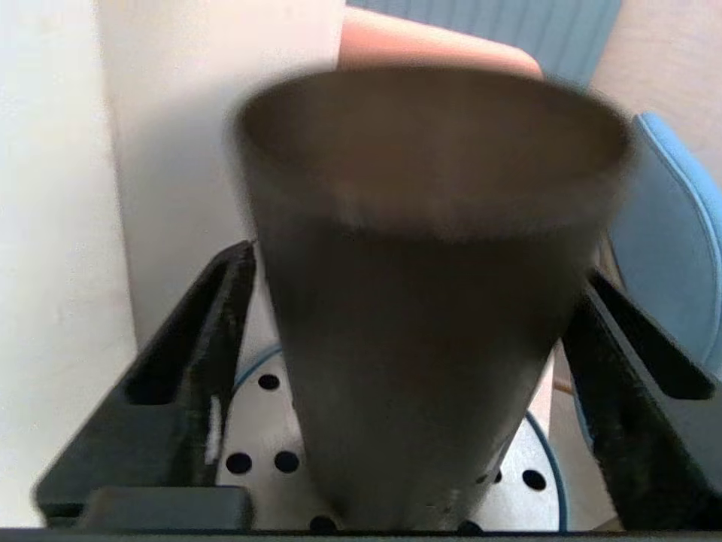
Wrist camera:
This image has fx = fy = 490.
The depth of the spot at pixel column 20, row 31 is 9.1 cm.
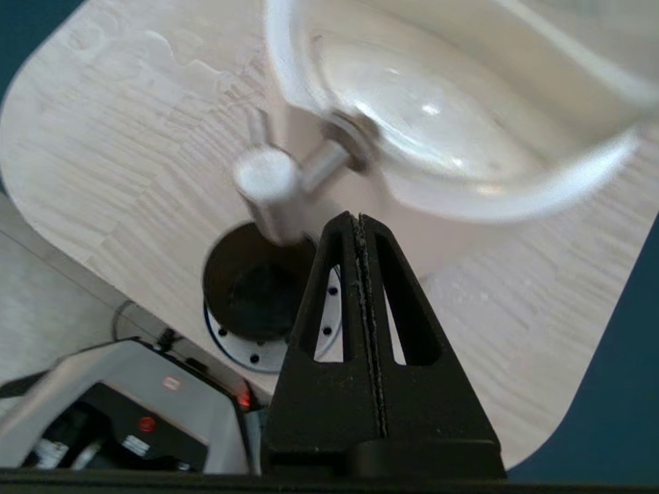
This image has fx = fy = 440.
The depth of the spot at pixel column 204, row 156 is 45.1 cm.
